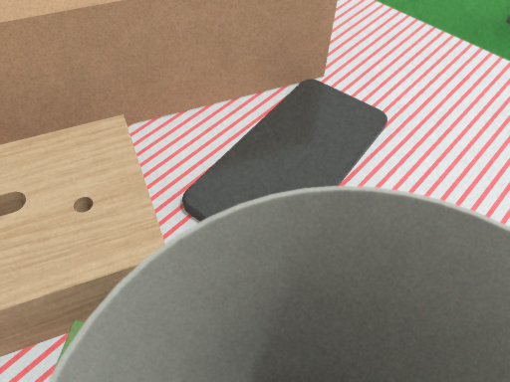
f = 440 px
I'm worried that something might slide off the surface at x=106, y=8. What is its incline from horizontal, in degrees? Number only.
89
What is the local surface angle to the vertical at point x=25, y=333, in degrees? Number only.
0
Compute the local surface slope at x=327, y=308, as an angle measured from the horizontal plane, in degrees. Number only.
88
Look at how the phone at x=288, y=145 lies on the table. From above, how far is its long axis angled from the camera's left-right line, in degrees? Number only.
53
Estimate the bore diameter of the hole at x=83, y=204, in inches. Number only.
0.4
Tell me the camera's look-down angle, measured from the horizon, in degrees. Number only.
53
